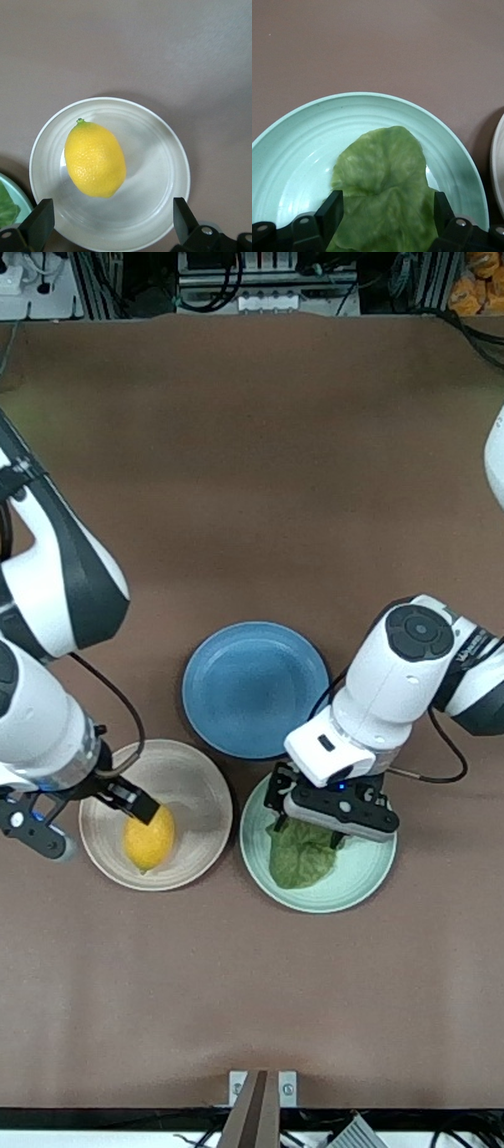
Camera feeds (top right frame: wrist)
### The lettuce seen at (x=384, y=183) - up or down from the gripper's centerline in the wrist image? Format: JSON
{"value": "up"}

